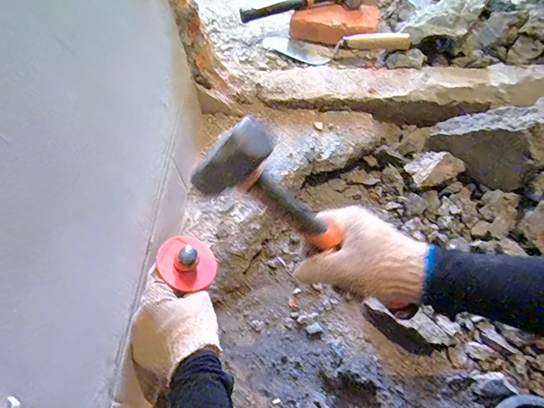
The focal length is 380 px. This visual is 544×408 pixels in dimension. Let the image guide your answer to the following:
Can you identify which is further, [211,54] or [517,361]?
[211,54]

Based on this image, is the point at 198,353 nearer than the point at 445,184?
Yes

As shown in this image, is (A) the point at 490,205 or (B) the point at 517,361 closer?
(B) the point at 517,361

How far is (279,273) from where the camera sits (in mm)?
676

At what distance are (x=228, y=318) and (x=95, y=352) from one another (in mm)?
268

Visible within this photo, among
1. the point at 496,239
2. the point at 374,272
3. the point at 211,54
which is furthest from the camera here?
the point at 211,54

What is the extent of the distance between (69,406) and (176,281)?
0.17 m

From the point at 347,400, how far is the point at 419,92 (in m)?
0.58

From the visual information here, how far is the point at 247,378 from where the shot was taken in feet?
1.95

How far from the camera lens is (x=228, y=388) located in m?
0.41

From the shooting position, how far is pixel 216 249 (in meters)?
0.65

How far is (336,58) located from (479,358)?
0.65 m

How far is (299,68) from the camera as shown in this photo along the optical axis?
0.83 meters

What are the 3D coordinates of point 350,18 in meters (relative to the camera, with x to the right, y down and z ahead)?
(0.181, -0.431, 0.858)

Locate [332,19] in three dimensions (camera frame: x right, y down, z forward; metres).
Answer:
(0.139, -0.428, 0.858)

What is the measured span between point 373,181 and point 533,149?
0.27 m

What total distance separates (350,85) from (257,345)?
0.53 m

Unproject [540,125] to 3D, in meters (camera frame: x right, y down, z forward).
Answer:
(0.418, -0.123, 0.578)

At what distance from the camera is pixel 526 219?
586 millimetres

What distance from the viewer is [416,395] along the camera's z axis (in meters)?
0.57

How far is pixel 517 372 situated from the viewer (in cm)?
55.2

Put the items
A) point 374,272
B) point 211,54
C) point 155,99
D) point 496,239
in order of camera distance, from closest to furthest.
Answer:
point 374,272 → point 155,99 → point 496,239 → point 211,54

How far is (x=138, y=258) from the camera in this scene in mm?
492
